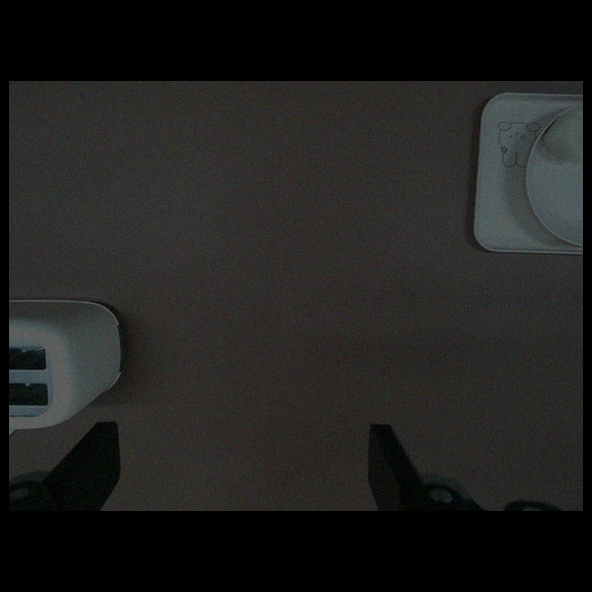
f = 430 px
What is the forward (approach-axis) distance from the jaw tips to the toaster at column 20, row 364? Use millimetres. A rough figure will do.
334mm

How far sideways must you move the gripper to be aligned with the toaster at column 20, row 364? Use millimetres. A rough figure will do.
Left by 288mm

